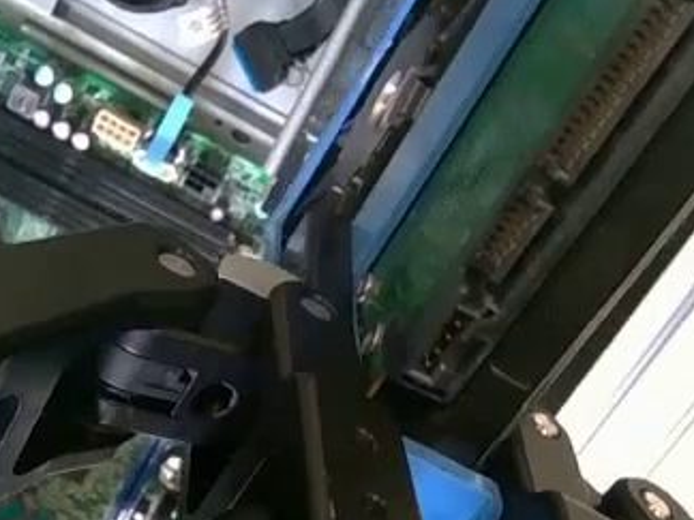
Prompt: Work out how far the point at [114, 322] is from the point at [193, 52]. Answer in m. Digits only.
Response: 0.295

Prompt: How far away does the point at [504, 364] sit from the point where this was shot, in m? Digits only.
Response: 0.119

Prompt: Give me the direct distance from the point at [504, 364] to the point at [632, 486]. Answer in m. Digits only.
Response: 0.024

